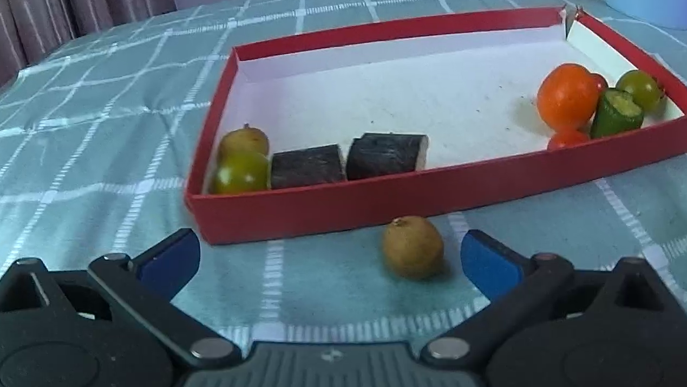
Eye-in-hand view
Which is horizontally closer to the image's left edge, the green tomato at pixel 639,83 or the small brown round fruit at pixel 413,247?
the small brown round fruit
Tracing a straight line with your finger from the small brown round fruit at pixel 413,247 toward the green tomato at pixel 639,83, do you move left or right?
right
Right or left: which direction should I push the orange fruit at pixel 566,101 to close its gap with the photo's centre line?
left
